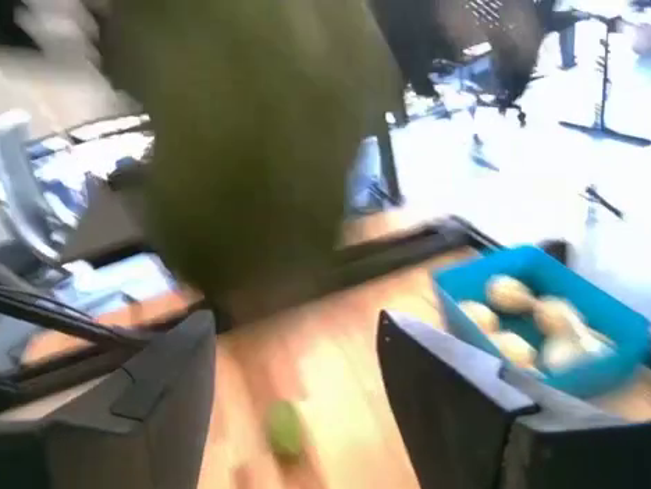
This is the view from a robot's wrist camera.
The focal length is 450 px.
wrist frame vert delta from the tool axis to the blue basket at (632, 335): down: 15.3 centimetres
TCP to the blue basket at (632, 335) along tool axis: 25.0 centimetres
the blue basket at (632, 335) left or right of hand: right
